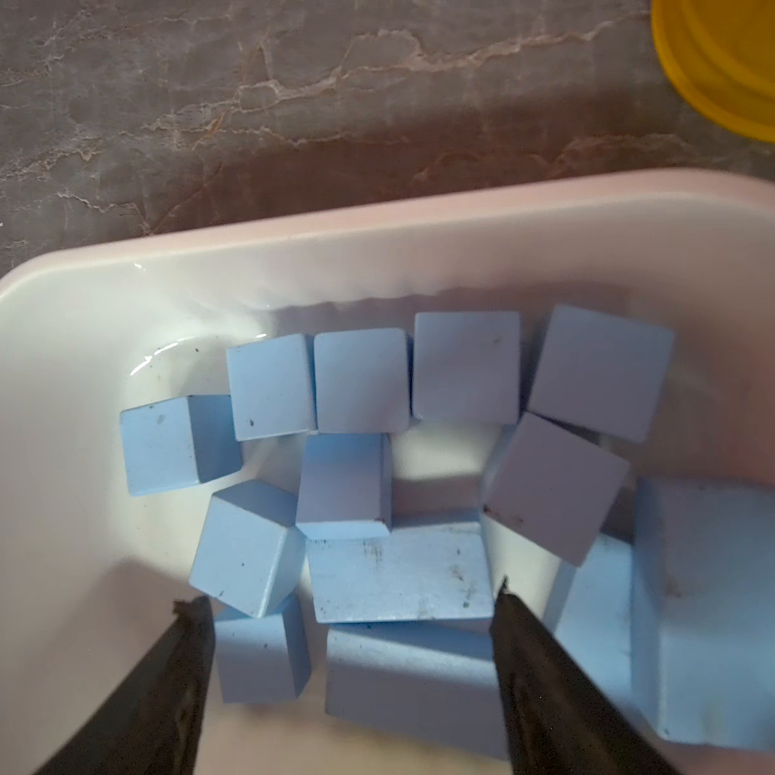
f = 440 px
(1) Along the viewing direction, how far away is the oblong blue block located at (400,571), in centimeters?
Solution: 14.4cm
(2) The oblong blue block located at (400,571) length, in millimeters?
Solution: 59mm
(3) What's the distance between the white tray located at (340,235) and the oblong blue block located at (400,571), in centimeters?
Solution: 10.2cm
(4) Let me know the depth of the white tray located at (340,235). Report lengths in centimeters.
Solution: 10.3cm
